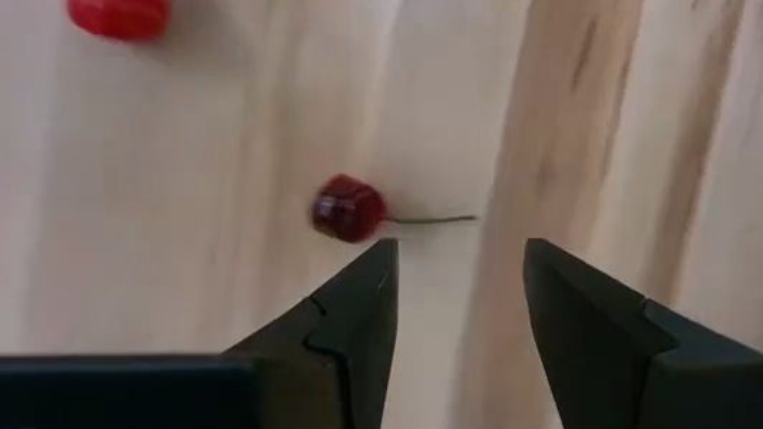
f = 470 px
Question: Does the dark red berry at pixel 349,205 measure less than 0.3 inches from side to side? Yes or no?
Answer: No.

